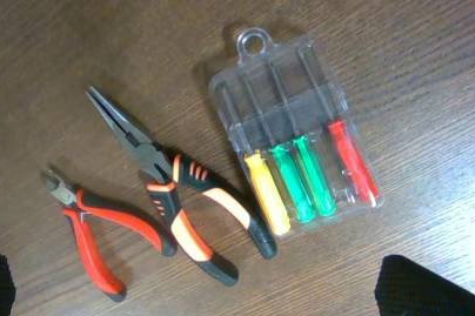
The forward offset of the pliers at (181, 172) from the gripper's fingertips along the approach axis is 14.8 cm.
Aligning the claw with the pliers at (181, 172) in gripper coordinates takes 0.8 cm left and 5.6 cm down.
